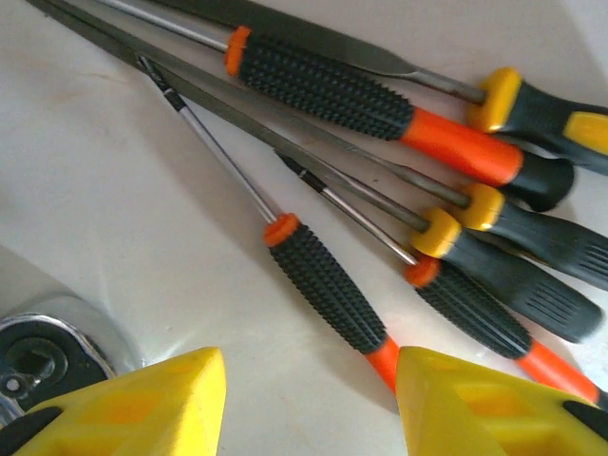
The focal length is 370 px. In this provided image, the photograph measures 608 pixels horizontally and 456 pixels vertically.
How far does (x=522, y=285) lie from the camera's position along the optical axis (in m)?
0.10

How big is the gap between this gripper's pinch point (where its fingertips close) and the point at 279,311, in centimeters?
2.1

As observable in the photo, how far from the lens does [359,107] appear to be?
0.09 metres

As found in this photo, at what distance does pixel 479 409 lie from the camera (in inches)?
2.82

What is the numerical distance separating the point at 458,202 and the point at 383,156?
24 mm

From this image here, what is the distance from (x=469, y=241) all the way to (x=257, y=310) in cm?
6.2

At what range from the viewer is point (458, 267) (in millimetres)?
101

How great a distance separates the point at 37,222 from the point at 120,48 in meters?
0.05

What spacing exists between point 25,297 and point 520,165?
0.445 feet

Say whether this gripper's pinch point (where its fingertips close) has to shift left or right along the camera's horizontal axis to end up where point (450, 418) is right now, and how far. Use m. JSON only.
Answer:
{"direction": "right", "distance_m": 0.022}

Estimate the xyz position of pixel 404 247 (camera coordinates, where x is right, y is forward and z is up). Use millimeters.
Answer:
(29, 107, -6)

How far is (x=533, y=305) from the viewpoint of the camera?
10.2 centimetres

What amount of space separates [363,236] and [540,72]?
0.223 ft

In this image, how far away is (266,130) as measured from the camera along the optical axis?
9.2 cm

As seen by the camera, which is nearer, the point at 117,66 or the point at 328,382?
the point at 117,66

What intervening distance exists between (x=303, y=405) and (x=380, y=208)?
0.07 meters

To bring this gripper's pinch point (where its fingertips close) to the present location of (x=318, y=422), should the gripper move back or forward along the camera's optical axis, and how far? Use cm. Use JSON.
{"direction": "forward", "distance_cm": 2.8}

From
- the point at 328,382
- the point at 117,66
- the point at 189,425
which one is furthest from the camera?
the point at 328,382

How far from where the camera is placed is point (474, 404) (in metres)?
0.07

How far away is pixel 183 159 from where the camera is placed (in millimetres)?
96

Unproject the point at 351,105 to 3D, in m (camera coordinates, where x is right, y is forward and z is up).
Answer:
(0.011, 0.089, 0.029)

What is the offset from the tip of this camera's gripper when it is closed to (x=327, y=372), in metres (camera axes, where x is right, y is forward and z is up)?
(0.006, 0.024, -0.011)

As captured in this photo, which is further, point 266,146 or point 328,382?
point 328,382

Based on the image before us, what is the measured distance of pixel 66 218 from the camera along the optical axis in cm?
9.6

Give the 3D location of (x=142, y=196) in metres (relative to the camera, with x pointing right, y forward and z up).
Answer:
(-0.042, 0.097, 0.008)

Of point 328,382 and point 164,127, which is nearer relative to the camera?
point 164,127

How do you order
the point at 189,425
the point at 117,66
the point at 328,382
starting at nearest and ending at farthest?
the point at 189,425 < the point at 117,66 < the point at 328,382
